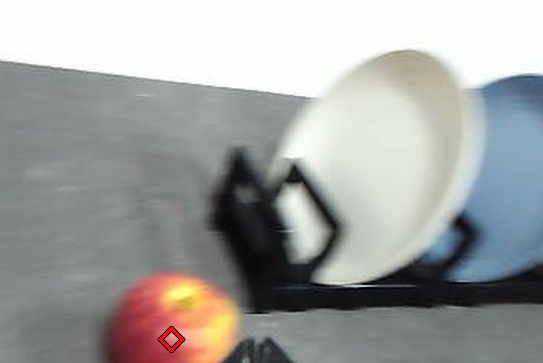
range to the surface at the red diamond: 39.3 cm
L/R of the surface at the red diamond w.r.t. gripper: left
